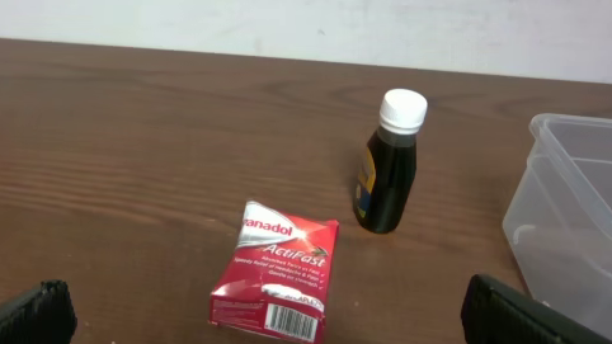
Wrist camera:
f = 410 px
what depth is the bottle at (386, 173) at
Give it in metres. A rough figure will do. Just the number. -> 0.29
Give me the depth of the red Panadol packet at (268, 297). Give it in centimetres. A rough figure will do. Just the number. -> 24
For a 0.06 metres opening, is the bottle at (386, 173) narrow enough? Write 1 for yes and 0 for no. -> 1
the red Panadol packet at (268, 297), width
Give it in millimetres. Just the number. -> 61
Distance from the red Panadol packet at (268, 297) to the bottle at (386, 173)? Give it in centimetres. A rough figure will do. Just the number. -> 12
